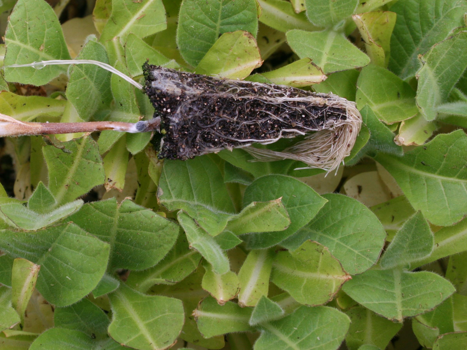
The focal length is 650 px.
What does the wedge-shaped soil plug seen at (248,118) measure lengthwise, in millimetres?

60 mm

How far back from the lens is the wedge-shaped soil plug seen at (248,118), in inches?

7.3 in

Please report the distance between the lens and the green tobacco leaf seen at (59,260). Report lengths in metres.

0.181 m

